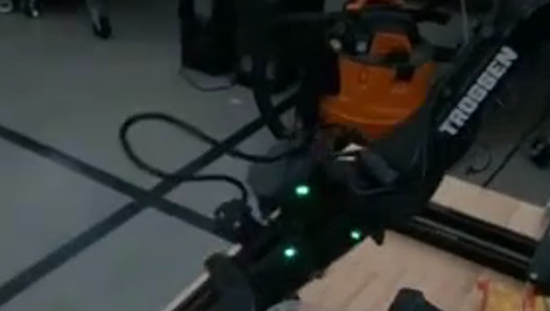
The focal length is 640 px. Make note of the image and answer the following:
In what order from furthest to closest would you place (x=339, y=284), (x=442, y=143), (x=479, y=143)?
(x=479, y=143) → (x=339, y=284) → (x=442, y=143)

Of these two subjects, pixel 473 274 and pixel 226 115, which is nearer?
pixel 473 274

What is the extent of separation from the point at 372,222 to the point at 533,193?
7.665 feet

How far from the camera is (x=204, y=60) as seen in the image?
3590 mm

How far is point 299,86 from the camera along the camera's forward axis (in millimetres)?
3023

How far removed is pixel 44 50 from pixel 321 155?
351.9 cm

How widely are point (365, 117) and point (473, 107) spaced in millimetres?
2205

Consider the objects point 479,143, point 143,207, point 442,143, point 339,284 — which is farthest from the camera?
point 479,143

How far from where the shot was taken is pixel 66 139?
289.6 centimetres

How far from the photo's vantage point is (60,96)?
10.728ft

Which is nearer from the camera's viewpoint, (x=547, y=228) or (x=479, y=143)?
(x=547, y=228)

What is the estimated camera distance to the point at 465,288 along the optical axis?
809 mm

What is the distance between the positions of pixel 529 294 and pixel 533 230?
18.4 centimetres

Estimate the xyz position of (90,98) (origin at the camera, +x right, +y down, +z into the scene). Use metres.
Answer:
(-0.935, -0.284, 3.269)

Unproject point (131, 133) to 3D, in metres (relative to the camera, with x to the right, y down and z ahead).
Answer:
(-0.660, -0.095, 2.968)

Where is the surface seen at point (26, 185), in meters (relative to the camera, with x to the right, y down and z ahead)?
(-0.998, 0.121, 2.563)

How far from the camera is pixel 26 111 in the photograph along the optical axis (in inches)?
122.05

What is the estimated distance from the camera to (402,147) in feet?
1.982

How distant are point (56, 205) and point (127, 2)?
2.403m

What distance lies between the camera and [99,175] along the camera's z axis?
265.4cm

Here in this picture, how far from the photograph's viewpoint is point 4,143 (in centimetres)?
283.1

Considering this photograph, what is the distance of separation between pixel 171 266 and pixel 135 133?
0.975 m
